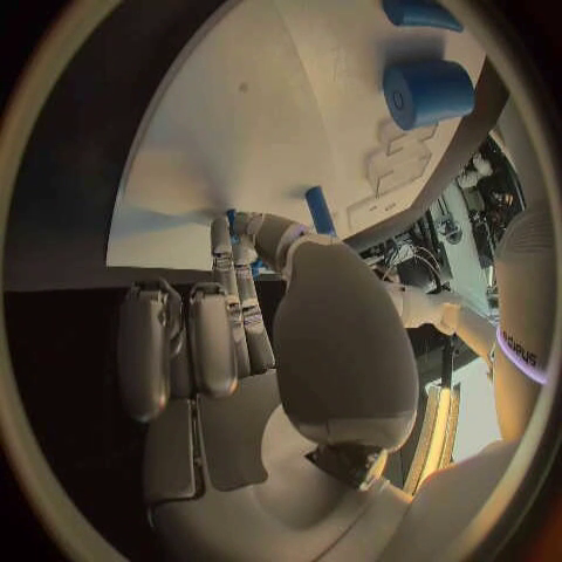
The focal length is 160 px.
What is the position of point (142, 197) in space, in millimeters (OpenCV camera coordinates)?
(-92, -46, 79)

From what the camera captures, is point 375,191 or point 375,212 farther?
point 375,212

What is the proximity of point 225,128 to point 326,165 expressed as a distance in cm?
8.8

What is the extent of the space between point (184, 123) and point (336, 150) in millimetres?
109

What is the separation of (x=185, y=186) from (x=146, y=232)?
0.07 metres

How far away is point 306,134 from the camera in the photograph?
8.7 cm

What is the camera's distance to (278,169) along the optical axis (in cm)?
11.0

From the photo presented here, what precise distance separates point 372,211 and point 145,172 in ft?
0.97

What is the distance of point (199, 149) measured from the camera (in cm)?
7.2

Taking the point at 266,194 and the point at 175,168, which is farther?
the point at 266,194

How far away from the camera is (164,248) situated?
151 millimetres

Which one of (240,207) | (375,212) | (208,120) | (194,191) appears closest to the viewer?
(208,120)

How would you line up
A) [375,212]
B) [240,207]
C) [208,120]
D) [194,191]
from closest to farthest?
[208,120] < [194,191] < [240,207] < [375,212]

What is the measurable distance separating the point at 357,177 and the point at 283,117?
111mm

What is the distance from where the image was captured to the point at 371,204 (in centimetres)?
20.2

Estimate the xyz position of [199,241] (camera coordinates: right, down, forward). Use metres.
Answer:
(-0.089, -0.036, 0.168)

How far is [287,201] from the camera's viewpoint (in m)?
0.15

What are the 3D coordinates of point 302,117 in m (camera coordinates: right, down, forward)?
(0.016, -0.079, 0.075)

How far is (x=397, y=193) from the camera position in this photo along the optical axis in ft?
0.64

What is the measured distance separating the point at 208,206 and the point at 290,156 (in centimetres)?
7.3

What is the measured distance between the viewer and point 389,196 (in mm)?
192

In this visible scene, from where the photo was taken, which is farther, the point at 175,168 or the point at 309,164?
the point at 309,164

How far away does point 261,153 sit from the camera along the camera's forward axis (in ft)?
0.30
